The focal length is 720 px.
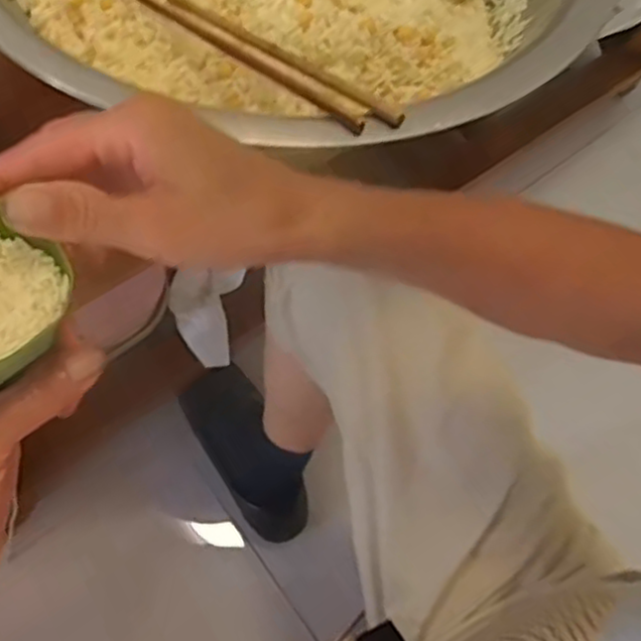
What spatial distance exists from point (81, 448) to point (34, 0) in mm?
492

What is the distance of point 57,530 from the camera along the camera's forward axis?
75.3 centimetres

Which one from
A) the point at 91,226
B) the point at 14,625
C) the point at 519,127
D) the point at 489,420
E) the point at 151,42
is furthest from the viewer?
the point at 519,127

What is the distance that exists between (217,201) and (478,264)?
10.8 centimetres

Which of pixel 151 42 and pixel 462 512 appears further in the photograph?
pixel 462 512

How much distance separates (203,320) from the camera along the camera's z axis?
754mm

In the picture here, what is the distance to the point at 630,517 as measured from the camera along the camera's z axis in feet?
2.607

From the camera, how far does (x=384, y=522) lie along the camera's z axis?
502 mm

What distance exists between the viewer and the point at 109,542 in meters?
0.771

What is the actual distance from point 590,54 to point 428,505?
35.10 inches

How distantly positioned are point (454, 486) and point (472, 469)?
0.016 metres

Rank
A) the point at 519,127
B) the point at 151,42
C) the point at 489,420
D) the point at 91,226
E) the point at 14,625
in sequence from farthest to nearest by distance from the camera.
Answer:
the point at 519,127 → the point at 14,625 → the point at 489,420 → the point at 151,42 → the point at 91,226

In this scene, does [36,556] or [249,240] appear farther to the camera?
[36,556]

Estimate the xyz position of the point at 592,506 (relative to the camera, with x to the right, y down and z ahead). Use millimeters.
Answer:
(279, 188, 834)

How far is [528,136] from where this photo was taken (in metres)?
1.070

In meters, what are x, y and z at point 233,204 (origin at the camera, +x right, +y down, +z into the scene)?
(-0.031, -0.041, 0.248)

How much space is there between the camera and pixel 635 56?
109.1cm

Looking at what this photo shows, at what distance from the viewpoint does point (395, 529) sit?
49.9 centimetres

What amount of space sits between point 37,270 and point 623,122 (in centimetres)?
102.4

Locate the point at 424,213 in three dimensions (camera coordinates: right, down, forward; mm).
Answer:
(40, -42, 285)

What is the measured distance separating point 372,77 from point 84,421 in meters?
0.512

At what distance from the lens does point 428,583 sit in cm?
49.2
